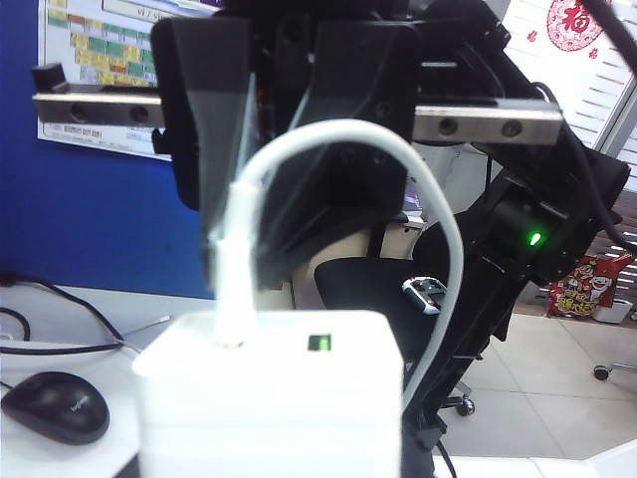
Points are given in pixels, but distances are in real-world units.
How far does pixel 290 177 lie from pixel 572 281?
2759 mm

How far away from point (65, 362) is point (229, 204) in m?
0.571

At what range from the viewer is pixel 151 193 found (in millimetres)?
681

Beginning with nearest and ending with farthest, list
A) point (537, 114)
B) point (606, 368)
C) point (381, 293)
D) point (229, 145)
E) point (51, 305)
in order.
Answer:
point (229, 145) → point (537, 114) → point (51, 305) → point (381, 293) → point (606, 368)

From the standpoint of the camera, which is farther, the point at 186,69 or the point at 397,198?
the point at 397,198

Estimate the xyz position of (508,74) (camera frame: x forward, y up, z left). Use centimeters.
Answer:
(27.8, 10.2, -11.1)

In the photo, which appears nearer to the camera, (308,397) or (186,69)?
(308,397)

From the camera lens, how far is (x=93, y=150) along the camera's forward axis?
2.087 feet

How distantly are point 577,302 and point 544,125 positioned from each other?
9.162 feet

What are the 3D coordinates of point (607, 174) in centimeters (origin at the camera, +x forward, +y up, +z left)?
(39.0, 5.6, -24.1)

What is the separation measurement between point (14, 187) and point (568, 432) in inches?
76.37

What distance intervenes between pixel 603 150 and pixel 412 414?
82.91 inches

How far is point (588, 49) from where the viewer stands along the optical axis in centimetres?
188.6

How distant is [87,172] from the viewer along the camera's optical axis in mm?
649

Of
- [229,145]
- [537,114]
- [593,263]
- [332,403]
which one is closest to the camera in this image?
[332,403]

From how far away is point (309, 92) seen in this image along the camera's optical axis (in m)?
0.116

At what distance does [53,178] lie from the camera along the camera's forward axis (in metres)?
0.644

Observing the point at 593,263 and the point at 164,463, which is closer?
the point at 164,463

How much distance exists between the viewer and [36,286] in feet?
2.330

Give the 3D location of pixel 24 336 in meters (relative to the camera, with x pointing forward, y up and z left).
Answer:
(0.612, -0.129, 0.409)

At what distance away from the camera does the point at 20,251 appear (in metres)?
0.687

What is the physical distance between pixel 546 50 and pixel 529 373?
1.379 metres

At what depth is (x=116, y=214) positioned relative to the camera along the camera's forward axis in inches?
27.05
